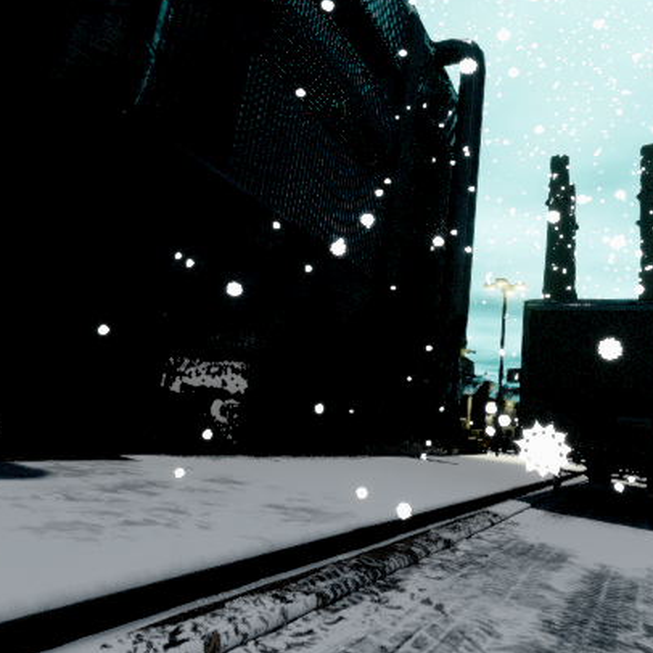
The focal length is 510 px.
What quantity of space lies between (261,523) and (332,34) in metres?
12.5

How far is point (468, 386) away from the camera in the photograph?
197 feet

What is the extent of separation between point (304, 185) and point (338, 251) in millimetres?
7246

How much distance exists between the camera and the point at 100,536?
3376 millimetres

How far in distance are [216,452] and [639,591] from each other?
7137 mm

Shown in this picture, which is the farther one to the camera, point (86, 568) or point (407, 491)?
point (407, 491)

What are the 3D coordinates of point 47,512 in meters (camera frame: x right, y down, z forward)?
(-1.91, 1.26, 3.83)

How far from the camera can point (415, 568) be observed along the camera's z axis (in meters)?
4.54

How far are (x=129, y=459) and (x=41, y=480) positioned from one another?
2.46m

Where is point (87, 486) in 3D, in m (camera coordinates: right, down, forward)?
(-2.16, 1.43, 5.04)

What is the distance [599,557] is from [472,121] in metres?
16.1

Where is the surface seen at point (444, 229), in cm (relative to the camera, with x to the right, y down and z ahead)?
(495, -409, 2067)

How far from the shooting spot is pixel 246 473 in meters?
7.46

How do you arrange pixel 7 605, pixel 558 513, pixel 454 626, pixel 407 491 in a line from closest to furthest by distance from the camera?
pixel 7 605 → pixel 454 626 → pixel 407 491 → pixel 558 513

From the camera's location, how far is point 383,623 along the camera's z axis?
10.6 feet

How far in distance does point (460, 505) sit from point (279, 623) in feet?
15.8

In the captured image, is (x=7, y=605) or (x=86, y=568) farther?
(x=86, y=568)

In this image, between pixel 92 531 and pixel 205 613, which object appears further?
pixel 92 531

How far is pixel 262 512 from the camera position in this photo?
188 inches

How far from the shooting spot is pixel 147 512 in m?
4.18

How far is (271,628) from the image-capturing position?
2.93 metres

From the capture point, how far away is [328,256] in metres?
13.0

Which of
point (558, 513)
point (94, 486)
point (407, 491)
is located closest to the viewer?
point (94, 486)
